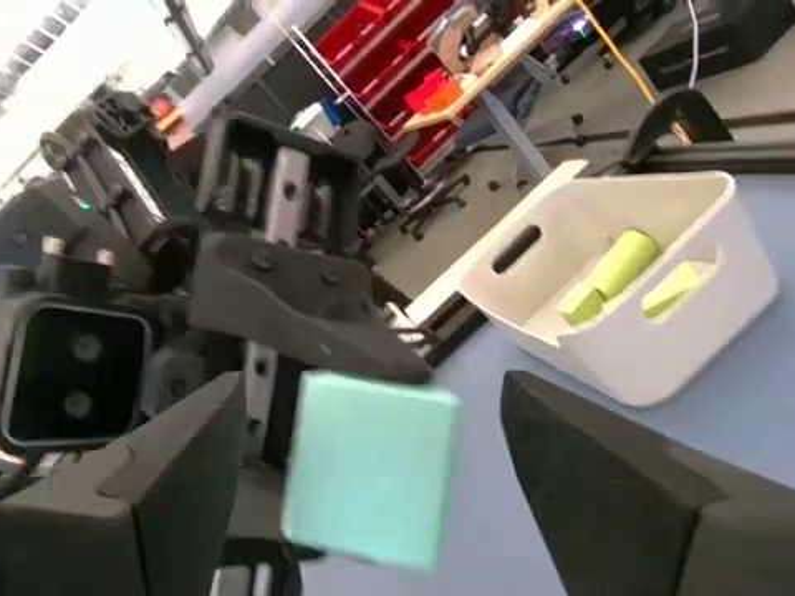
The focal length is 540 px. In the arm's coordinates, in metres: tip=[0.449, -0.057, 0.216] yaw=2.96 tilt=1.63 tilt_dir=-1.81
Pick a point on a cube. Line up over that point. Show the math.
Cube: at (366, 472)
Going straight down, the gripper lands at: (371, 391)
Error right in the image ≈ -0.007 m
Error up in the image ≈ -0.015 m
Image right, in the arm's axes = (cos(yaw), sin(yaw)) = (cos(2.96), sin(2.96)) = (-0.984, 0.181)
Image up, in the arm's axes = (-sin(yaw), cos(yaw)) = (-0.181, -0.984)
Move = error right * image right + error up * image up = -0.007 * (-0.984, 0.181) + (-0.015) * (-0.181, -0.984) = (0.010, 0.013) m
Goal = tip + move = (0.449, -0.057) + (0.010, 0.013) = (0.459, -0.044) m
Length of the move = sqrt(0.010^2 + 0.013^2) = 0.016 m
Lined up before the move (within 0.02 m)? 0.016 < 0.02, so yes
